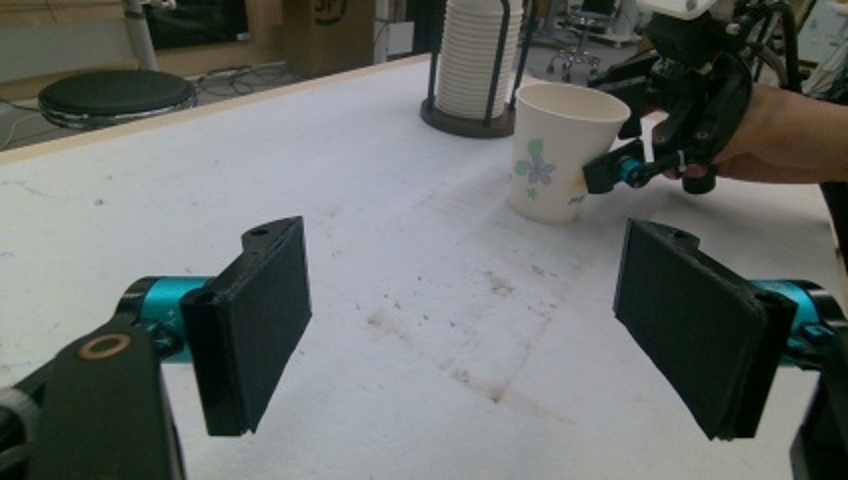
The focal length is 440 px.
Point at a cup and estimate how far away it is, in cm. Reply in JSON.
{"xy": [581, 133], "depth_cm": 26.5}
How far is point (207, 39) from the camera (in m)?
2.552
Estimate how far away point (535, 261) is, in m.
0.274
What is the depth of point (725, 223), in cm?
34.0
